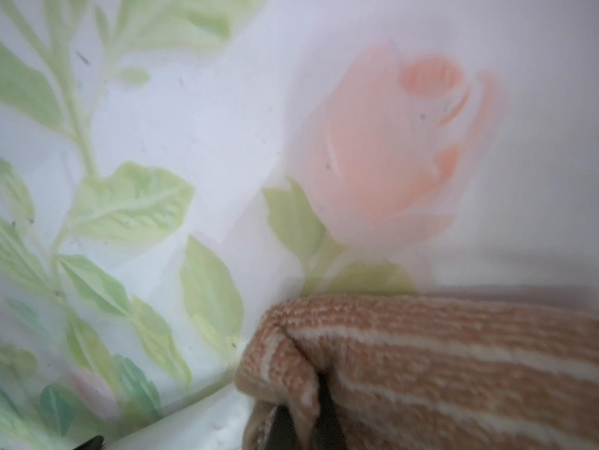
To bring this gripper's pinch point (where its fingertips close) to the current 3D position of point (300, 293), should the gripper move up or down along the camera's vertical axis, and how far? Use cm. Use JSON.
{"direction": "up", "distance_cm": 3.1}

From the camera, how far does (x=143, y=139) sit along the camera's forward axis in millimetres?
83

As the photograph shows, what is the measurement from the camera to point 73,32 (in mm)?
77

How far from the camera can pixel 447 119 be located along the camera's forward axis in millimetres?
59

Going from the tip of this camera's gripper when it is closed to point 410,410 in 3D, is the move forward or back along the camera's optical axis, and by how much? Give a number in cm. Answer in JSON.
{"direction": "back", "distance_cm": 2.0}

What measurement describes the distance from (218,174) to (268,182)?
0.02 meters

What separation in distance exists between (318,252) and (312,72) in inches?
1.83

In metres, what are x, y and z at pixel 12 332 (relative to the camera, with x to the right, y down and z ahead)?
(-0.164, 0.058, 0.147)

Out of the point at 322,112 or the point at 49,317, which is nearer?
the point at 322,112

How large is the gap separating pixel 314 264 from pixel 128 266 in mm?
78

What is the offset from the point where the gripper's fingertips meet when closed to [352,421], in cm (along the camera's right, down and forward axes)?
(1.5, 0.8, -1.2)

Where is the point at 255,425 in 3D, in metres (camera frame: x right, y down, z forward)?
(-0.015, 0.063, 0.084)

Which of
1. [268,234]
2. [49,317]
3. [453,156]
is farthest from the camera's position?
[49,317]

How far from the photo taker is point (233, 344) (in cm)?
10.3

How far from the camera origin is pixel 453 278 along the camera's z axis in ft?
0.23

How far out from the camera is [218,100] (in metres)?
0.07

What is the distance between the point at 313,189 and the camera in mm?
73

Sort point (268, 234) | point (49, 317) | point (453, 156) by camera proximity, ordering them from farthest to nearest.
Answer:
1. point (49, 317)
2. point (268, 234)
3. point (453, 156)

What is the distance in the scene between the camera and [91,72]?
0.08 metres

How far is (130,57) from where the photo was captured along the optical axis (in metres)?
0.07

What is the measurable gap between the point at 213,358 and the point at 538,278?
118 mm

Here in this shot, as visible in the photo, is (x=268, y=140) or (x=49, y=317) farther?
(x=49, y=317)

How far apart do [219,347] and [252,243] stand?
0.167 ft

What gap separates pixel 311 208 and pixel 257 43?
0.138ft

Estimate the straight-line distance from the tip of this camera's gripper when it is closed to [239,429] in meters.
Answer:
0.04

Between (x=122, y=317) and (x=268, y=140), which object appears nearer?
(x=268, y=140)

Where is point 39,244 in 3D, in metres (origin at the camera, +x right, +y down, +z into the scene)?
(-0.115, 0.008, 0.114)
